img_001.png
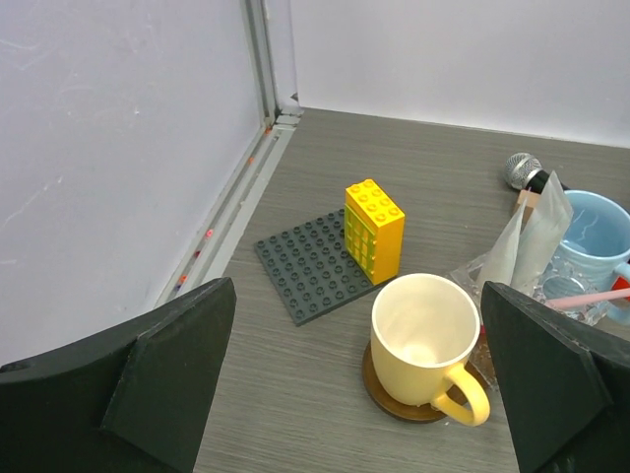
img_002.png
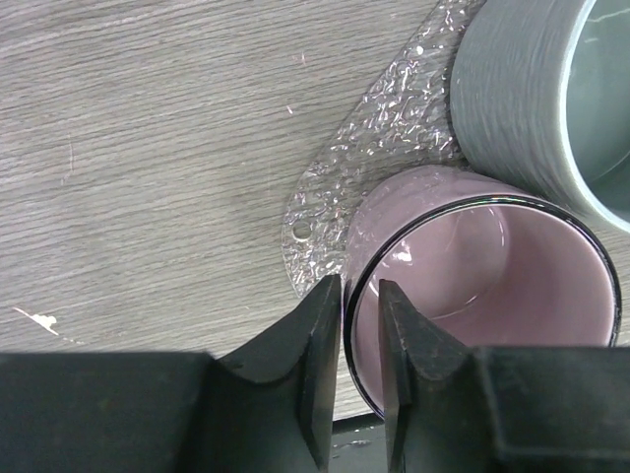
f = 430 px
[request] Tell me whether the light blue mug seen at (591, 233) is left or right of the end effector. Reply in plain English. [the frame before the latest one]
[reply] Right, judging by the image.
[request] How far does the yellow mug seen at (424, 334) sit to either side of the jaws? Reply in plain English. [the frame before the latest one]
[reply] Best guess: 5.9 cm right.
